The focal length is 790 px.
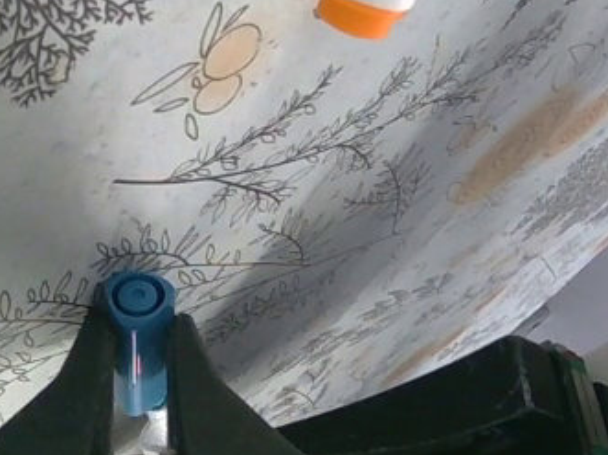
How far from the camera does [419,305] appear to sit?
339mm

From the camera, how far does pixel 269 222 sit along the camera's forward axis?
0.539 ft

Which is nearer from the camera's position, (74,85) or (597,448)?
(74,85)

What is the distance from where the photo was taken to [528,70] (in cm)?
19.9

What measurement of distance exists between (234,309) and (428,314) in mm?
189

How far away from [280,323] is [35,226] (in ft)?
0.409

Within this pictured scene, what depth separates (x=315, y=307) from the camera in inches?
9.35

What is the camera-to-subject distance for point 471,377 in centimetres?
19.6

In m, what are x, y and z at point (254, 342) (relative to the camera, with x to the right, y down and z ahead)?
(-0.015, 0.032, 0.225)

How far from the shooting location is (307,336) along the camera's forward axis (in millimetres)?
260

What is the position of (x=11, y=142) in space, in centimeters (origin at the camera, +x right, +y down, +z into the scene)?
(-3.5, -1.0, 9.2)

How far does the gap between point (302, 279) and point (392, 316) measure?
0.118m

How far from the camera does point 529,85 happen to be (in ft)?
0.680

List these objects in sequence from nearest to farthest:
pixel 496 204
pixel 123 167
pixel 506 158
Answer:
pixel 123 167, pixel 506 158, pixel 496 204

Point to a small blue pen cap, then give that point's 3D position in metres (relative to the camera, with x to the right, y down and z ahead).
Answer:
[138, 332], at (-0.029, 0.018, 0.134)

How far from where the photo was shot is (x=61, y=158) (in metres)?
0.101

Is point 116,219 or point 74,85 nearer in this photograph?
point 74,85

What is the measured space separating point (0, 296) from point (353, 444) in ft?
0.366
